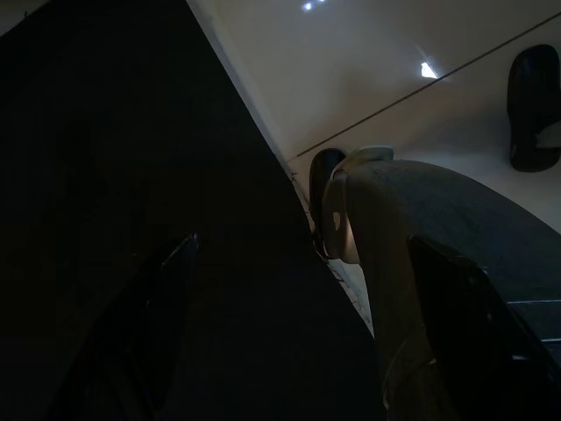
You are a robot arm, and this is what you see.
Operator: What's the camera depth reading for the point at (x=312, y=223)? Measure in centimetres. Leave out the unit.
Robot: 57.8
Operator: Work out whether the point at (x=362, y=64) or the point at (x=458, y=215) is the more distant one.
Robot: point at (x=362, y=64)
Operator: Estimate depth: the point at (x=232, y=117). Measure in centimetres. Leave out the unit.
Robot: 55.3
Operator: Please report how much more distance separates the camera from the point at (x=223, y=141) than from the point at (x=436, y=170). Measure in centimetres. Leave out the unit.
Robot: 36.7
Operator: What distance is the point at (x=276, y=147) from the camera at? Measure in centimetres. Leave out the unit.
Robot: 58.2
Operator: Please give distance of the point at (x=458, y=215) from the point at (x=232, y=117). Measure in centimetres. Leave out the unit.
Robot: 46.3
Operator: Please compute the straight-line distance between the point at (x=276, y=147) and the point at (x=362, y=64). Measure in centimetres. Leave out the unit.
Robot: 18.8
